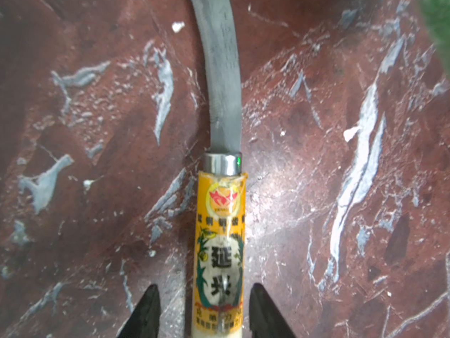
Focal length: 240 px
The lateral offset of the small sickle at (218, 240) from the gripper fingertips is 0.5 cm right.
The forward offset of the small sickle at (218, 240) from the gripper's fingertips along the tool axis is 1.0 cm.
